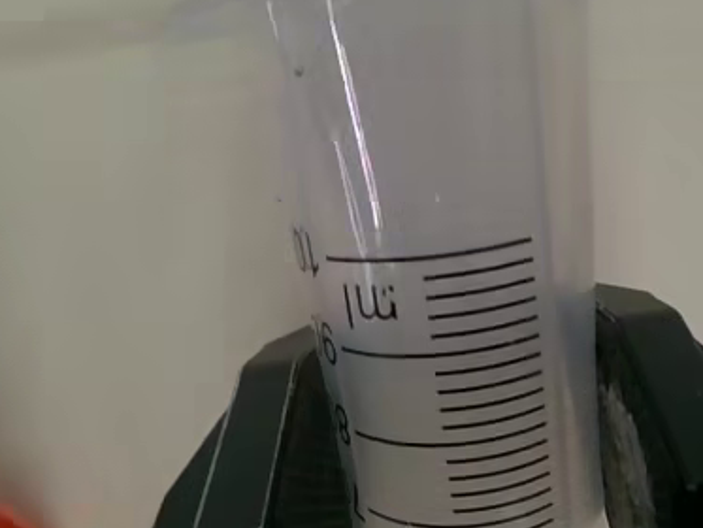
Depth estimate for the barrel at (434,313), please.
7.5 cm
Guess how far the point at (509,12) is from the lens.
7.4 cm
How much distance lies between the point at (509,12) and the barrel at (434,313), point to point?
3.1 cm
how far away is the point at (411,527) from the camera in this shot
8.2 cm
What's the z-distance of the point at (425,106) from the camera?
7.4 cm
